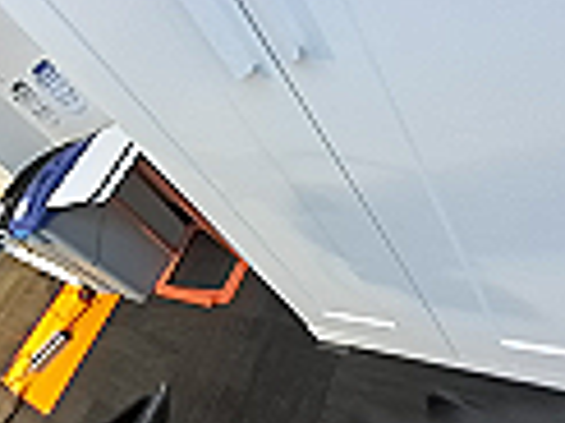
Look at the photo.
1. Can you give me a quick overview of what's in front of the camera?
The view is tilted and rather blurry, and a big white cabinet with two doors fills most of it. To the left are a grey and white box-like object with an orange-red frame, something blue on top of it, and a flat yellow-orange item lower down. Below it all is a dark floor.
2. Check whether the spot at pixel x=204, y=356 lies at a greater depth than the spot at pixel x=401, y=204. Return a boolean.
True
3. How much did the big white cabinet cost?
I can't tell its price from a photo.
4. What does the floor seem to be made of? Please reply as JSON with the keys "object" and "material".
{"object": "floor", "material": "possibly carpet or wood-look planks, too blurry to be sure"}
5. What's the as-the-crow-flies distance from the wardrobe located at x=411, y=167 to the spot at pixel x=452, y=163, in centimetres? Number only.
5.1
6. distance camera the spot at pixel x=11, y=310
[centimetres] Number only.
227.6
